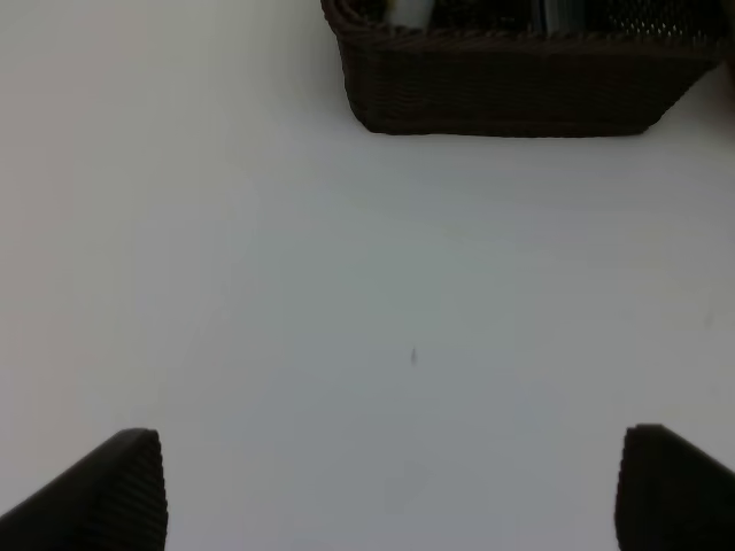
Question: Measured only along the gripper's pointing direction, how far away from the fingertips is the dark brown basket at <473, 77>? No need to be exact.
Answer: 38 centimeters

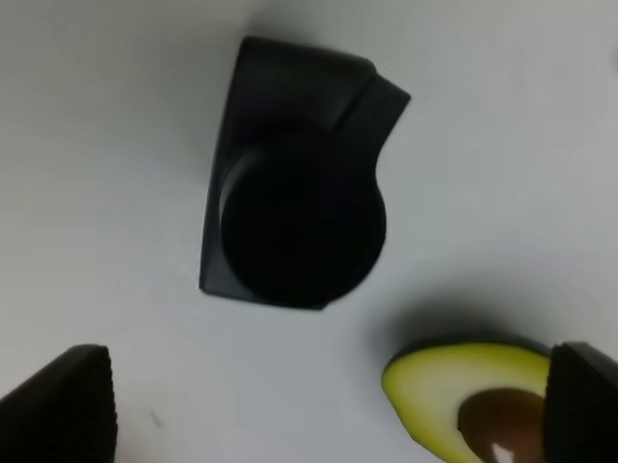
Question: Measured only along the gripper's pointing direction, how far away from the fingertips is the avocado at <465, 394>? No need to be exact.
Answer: 13 centimeters

